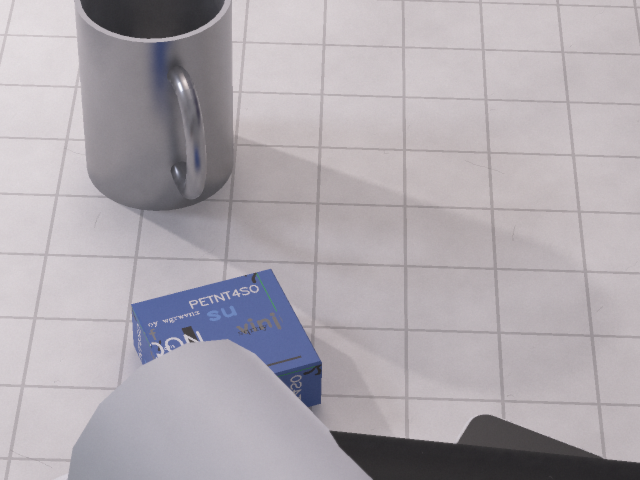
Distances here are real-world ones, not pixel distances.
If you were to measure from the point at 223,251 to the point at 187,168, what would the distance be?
5.8cm

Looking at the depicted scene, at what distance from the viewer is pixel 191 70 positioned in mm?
1024

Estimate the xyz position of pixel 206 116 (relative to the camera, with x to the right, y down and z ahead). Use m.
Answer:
(-0.058, -0.063, 1.050)

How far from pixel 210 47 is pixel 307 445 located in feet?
1.58

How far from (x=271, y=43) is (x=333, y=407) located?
28.7 centimetres

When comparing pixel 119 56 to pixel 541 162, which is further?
pixel 541 162

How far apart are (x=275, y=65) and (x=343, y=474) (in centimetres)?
63.3

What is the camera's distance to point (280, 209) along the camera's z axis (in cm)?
108.3

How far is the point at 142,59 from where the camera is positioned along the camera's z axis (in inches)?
39.84

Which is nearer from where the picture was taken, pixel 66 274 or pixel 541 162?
pixel 66 274

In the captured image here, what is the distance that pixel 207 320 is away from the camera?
979mm

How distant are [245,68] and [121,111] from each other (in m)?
0.15

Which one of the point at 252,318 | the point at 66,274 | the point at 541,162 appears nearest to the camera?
the point at 252,318

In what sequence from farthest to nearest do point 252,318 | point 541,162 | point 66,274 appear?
point 541,162 → point 66,274 → point 252,318

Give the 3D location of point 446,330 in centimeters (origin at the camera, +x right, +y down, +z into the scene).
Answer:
(6.3, 4.5, 101.9)

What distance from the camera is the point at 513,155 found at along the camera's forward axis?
111.9 centimetres

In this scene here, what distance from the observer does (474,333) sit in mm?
1018

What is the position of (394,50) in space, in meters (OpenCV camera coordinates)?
(0.043, -0.110, 1.186)

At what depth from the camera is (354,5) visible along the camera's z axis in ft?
3.99

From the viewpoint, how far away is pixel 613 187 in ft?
3.61

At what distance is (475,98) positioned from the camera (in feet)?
3.79

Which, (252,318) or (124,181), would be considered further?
(124,181)

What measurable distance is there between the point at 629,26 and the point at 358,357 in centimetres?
31.9
